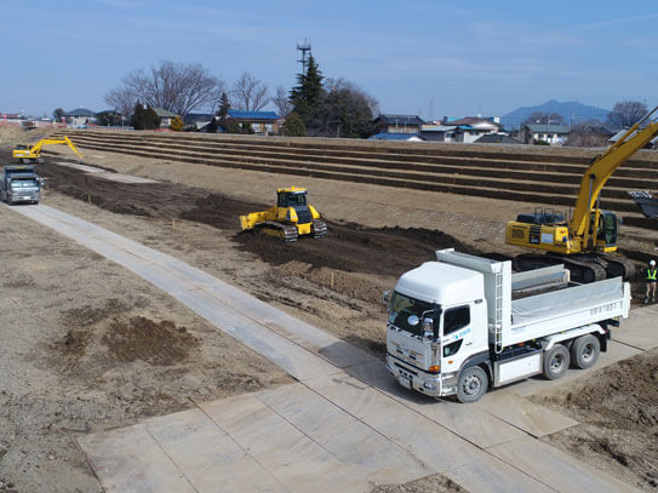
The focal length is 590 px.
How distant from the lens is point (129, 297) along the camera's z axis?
751 inches

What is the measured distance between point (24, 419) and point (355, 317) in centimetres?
896

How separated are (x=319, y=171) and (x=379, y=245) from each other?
23238 millimetres

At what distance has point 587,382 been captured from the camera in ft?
42.8

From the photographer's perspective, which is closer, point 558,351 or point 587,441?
point 587,441

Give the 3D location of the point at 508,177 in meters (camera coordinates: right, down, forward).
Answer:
(11.35, -4.37, 36.83)

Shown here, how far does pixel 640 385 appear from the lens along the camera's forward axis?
1297 cm

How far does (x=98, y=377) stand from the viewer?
1361 cm

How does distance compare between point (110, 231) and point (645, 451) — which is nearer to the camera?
point (645, 451)

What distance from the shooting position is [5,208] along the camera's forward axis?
3730 centimetres

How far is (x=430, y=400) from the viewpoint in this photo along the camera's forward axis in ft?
40.2

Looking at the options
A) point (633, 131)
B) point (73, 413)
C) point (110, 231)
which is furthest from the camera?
point (110, 231)

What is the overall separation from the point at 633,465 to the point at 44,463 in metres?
9.98

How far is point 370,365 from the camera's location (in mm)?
14164

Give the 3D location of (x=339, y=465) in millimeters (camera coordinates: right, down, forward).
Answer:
(189, 3714, 10021)

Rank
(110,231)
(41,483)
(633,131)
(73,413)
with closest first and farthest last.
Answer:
(41,483) → (73,413) → (633,131) → (110,231)

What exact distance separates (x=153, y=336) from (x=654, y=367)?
12.5 meters

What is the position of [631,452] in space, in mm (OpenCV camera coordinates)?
(5400, 3672, 10323)

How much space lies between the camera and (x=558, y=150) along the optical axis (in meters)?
38.2

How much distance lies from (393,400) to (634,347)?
284 inches

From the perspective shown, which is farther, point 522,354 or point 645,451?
point 522,354

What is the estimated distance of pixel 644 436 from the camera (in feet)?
35.8

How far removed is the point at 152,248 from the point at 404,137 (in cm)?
5217
